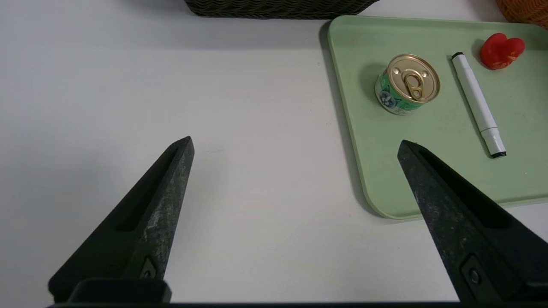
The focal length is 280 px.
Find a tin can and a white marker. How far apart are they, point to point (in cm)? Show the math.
Tin can: pixel (408, 81), depth ≈ 31.4 cm
White marker: pixel (488, 127), depth ≈ 34.0 cm
Difference across the image ≈ 12.3 cm
Depth difference = 34.0 - 31.4 = 2.6 cm
Distance = sqrt(difference across the image^2 + depth difference^2) = sqrt(12.3^2 + 2.6^2) = 12.6 cm
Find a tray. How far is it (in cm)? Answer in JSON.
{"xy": [368, 39], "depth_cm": 37.3}
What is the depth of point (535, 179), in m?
0.342
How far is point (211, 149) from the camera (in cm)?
28.2
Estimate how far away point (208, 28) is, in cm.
33.5
